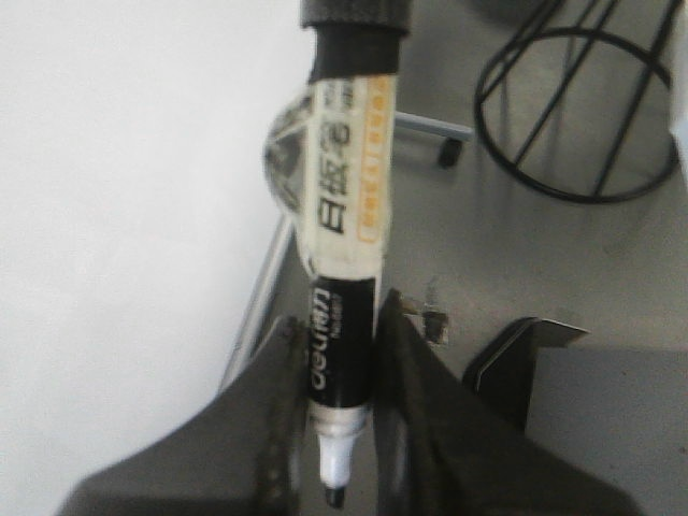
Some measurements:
Is the surface at x=4, y=378 at less than 60 centimetres from the camera?
Answer:
Yes.
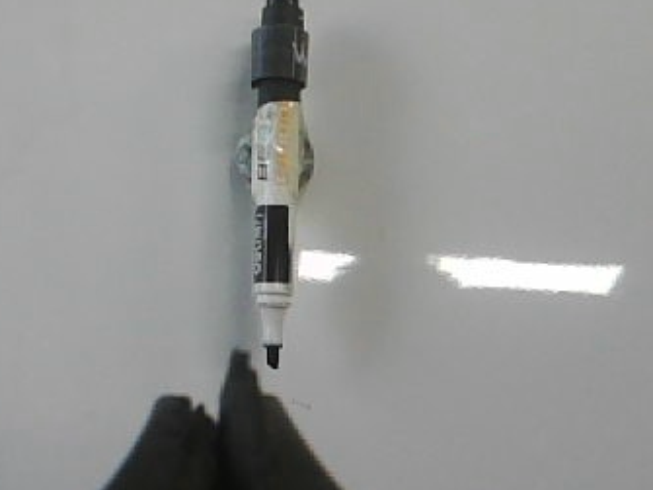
Is the surface at x=646, y=424 at less than 70 centimetres from the camera?
Answer:
Yes.
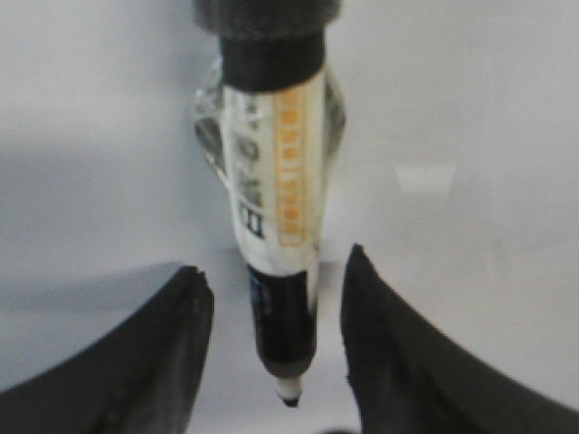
Is the surface at x=99, y=79 at less than 18 centimetres from the camera?
Answer:
Yes.
